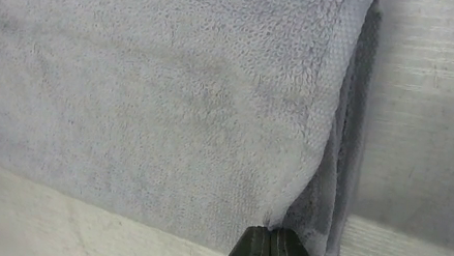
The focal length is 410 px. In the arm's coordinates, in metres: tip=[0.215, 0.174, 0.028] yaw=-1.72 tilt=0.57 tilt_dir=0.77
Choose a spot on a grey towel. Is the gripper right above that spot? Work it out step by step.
Grey towel: pixel (176, 87)
Where the gripper would land: (292, 197)
Error right in the image: about -0.052 m
Error up in the image: about 0.041 m
Image right, in the arm's axes = (cos(yaw), sin(yaw)) = (cos(-1.72), sin(-1.72)) = (-0.149, -0.989)
Image up, in the arm's axes = (-sin(yaw), cos(yaw)) = (0.989, -0.149)
Move = error right * image right + error up * image up = -0.052 * (-0.149, -0.989) + 0.041 * (0.989, -0.149) = (0.048, 0.045) m
Goal = tip + move = (0.215, 0.174) + (0.048, 0.045) = (0.263, 0.219) m
Distance to move = sqrt(0.048^2 + 0.045^2) = 0.066 m
Lined up (within 0.02 m)? 0.066 >= 0.02, so no
